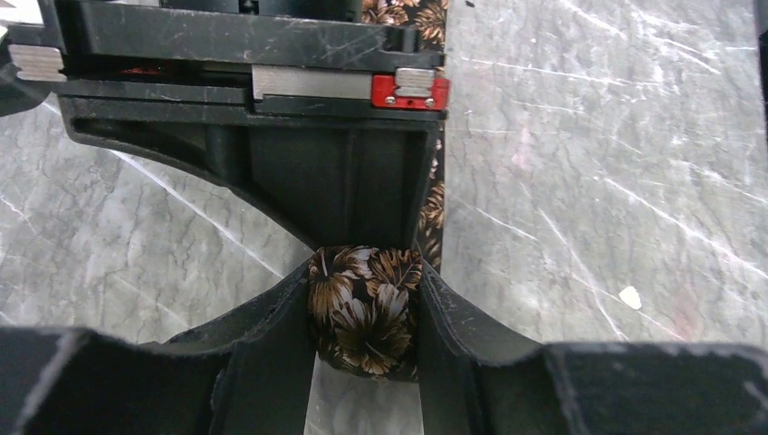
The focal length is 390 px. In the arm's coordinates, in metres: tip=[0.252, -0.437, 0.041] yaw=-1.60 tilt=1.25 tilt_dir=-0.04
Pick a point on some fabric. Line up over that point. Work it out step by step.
Fabric: pixel (363, 278)
Where the gripper would land: (367, 265)
Error right in the picture ~ -0.001 m
Error up in the picture ~ -0.010 m
Picture right, in the arm's axes = (cos(yaw), sin(yaw)) = (cos(-1.60), sin(-1.60)) = (-0.029, -1.000)
Picture up, in the arm's axes = (-sin(yaw), cos(yaw)) = (1.000, -0.029)
Move = error right * picture right + error up * picture up = -0.001 * (-0.029, -1.000) + (-0.010) * (1.000, -0.029) = (-0.010, 0.001) m
Goal = tip + move = (0.252, -0.437) + (-0.010, 0.001) = (0.242, -0.436) m
Distance to move = sqrt((-0.010)**2 + 0.001**2) = 0.010 m
Lined up to begin with (within 0.02 m)? 0.010 < 0.02, so yes
